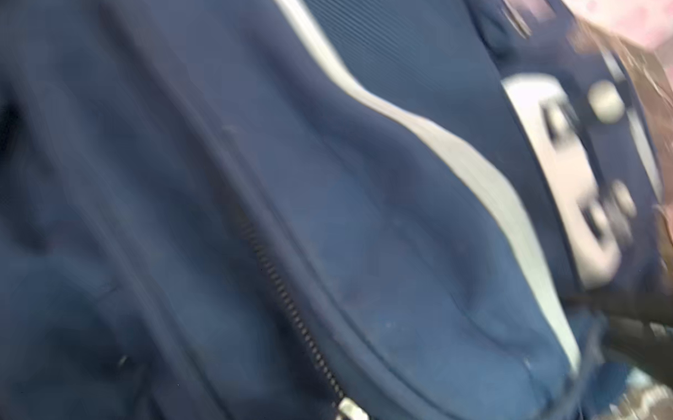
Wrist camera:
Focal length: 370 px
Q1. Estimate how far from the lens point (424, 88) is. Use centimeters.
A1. Roughly 17.2 cm.

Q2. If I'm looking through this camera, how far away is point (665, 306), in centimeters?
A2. Roughly 12.3 cm from the viewpoint.

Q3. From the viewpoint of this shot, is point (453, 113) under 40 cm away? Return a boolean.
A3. True

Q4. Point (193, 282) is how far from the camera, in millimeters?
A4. Its depth is about 103 mm.

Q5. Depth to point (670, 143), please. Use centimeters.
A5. Maybe 55.3 cm.

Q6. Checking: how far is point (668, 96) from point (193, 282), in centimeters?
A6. ~80.6 cm

